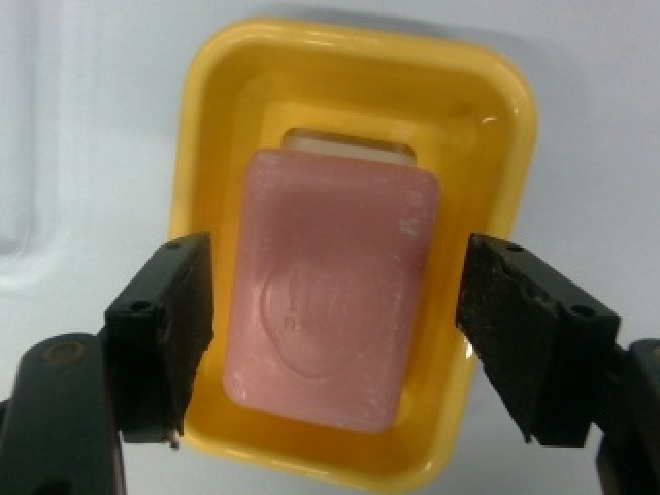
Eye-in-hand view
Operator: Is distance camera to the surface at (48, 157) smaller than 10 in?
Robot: Yes.
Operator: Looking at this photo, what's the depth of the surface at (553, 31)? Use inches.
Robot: 5.6 in.
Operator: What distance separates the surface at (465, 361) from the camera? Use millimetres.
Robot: 129 mm.
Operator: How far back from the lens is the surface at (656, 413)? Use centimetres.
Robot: 5.0 cm.
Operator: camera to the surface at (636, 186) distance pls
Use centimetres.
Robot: 15.2 cm.
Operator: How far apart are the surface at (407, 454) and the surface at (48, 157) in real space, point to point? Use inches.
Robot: 6.4 in.
